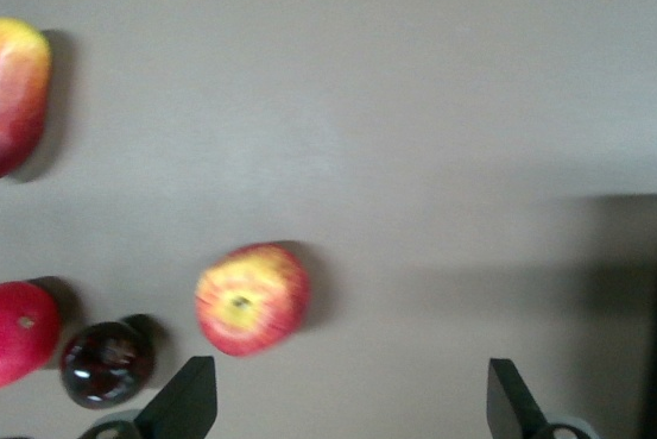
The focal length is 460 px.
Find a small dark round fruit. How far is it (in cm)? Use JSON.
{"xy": [106, 363], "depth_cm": 31.1}
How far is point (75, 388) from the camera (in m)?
0.310
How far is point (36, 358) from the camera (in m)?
0.327
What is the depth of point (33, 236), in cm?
36.1
